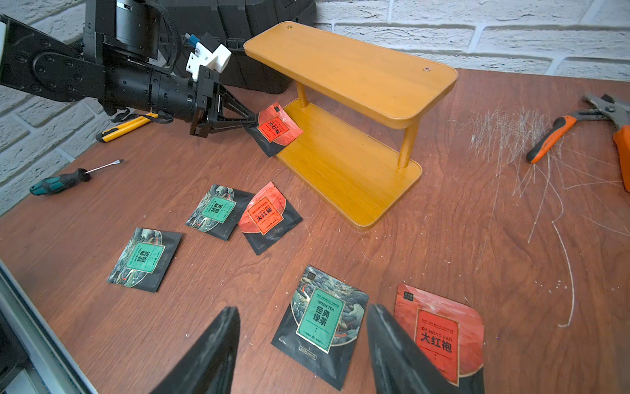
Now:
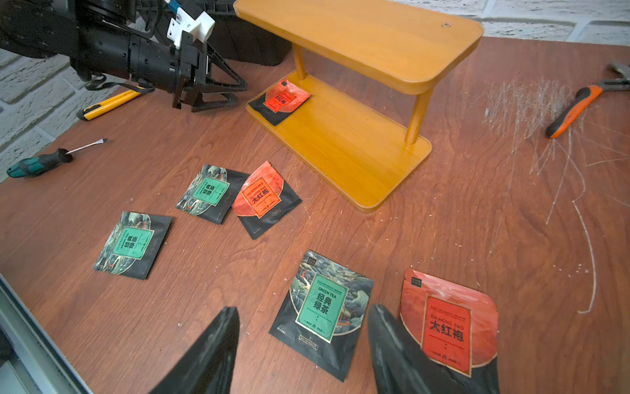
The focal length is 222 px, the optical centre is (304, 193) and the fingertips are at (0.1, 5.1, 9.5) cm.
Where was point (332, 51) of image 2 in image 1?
[329, 89]
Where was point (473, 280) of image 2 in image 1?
[461, 294]
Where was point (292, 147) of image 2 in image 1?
[294, 169]
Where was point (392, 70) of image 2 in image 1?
[380, 108]
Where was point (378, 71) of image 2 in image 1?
[368, 109]
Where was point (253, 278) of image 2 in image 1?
[256, 291]
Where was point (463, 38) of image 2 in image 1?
[441, 81]
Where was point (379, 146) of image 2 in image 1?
[374, 169]
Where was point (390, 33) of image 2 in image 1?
[379, 75]
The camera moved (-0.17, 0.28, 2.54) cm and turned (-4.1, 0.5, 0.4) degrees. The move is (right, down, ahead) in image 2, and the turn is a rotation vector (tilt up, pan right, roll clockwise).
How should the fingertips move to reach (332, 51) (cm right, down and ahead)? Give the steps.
In image 1: (329, 89)
Lens distortion: small
Without the rotation = (329, 89) rotated by (4.1, -0.5, -0.4) degrees = (327, 69)
Parallax in y = 69 - 51 = 18 px
Pixels from centre = 69 - 193 = -124 px
Depth = (focal length * move down - pixels from centre * move ahead) / parallax = (222 * 0.28 - (-124) * 2.54) / 18 = (62.16 - (-314.96)) / 18 = 377.12 / 18 = 21.0 cm
Right of the camera: about 2.7 cm
Down from the camera: about -12.6 cm
Offset = (right, down, depth) - fingertips = (2.7, -12.6, 21.0) - (0.1, 5.1, 9.5) = (2.6, -17.7, 11.5) cm
Between the fingers? no
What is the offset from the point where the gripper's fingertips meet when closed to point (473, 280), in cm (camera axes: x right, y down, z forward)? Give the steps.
In image 1: (461, 294)
Lens distortion: small
Without the rotation = (461, 294) rotated by (4.1, -0.5, -0.4) degrees = (454, 274)
Parallax in x = 454 - 473 = -19 px
Pixels from centre = 454 - 304 = 150 px
Depth = (focal length * move right - pixels from centre * move ahead) / parallax = (222 * (-0.17) - 150 * 2.54) / (-19) = (-37.74 - 381) / (-19) = -418.74 / (-19) = 22.0 cm
Right of the camera: about 16.9 cm
Down from the camera: about 8.1 cm
Offset = (right, down, depth) - fingertips = (16.9, 8.1, 22.0) - (0.1, 5.1, 9.5) = (16.8, 3.0, 12.5) cm
Between the fingers? no
